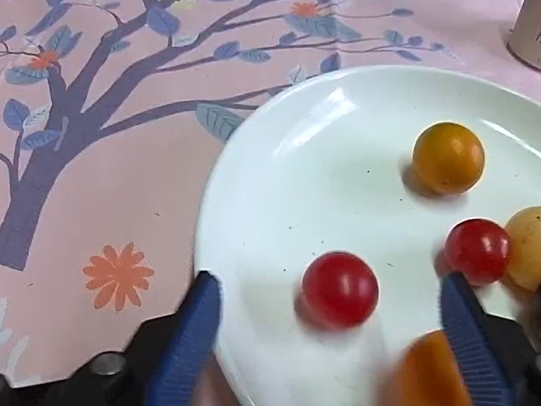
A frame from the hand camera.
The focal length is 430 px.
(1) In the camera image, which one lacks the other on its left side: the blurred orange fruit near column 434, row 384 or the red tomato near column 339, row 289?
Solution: the red tomato
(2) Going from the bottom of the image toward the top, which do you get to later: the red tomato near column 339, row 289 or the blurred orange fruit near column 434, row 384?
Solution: the red tomato
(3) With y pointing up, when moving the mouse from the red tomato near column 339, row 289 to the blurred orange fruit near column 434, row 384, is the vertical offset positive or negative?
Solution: negative
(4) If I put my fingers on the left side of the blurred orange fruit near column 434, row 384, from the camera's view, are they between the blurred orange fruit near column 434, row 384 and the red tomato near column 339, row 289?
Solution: yes
